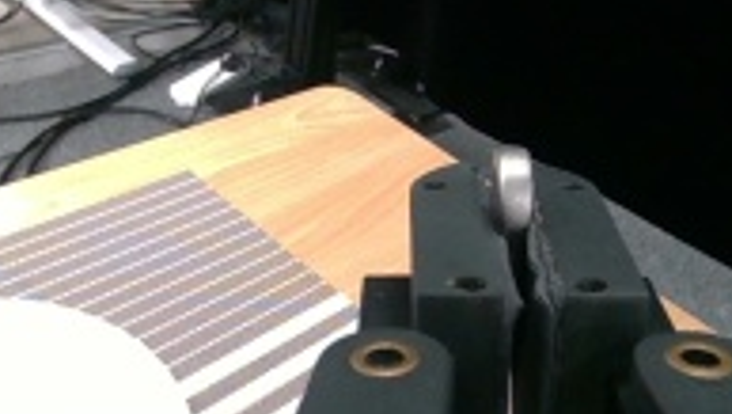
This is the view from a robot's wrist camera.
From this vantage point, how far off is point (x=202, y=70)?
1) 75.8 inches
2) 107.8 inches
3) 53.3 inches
1
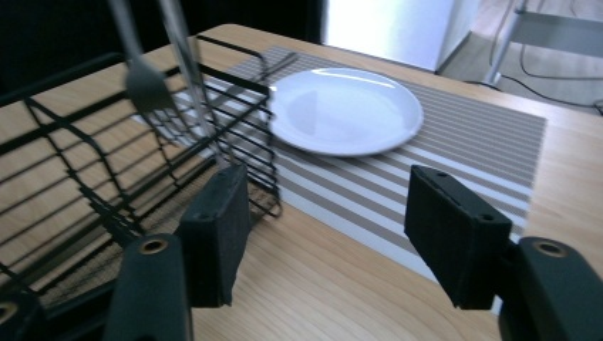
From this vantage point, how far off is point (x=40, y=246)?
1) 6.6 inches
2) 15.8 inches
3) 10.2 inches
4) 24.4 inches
3
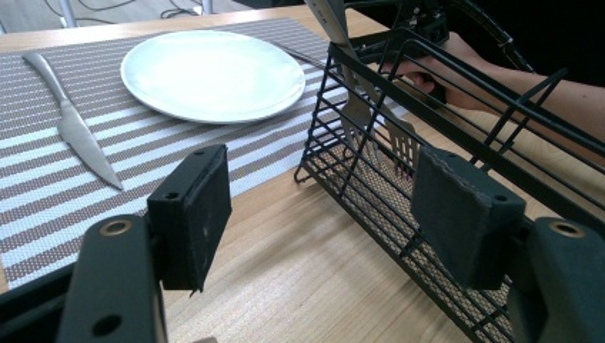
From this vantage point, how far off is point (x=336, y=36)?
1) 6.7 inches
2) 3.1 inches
1
